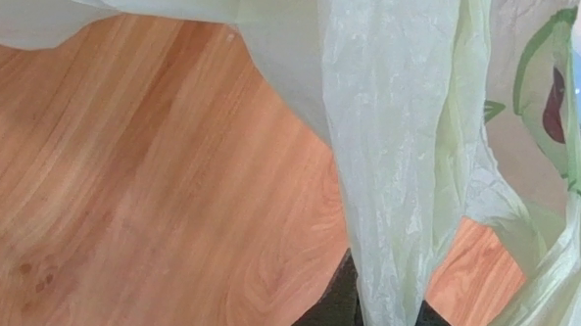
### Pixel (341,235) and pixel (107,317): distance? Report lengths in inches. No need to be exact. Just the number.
5

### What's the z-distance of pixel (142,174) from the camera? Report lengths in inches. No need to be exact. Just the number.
13

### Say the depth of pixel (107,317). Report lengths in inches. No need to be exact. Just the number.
13

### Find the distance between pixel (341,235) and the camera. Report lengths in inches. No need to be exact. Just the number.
13

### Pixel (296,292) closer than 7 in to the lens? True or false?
false

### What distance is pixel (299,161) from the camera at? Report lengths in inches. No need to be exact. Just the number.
13

